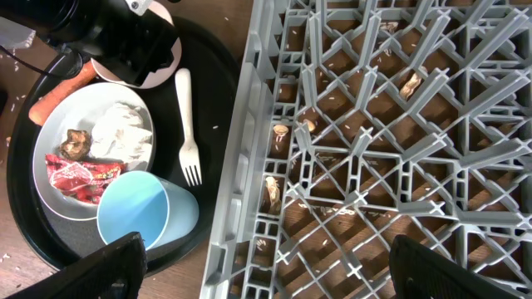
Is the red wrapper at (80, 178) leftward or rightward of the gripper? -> left
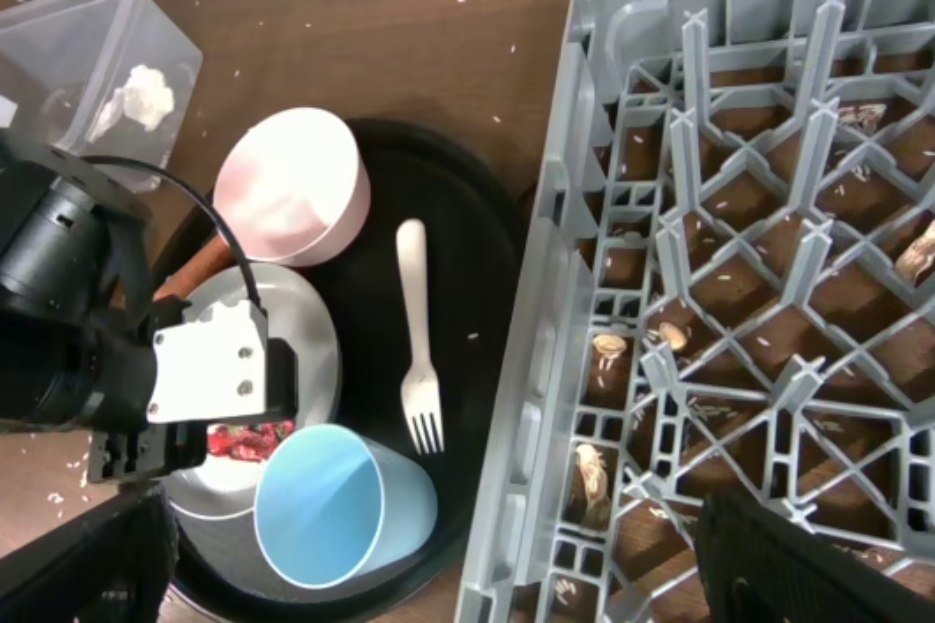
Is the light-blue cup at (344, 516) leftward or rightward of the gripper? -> left
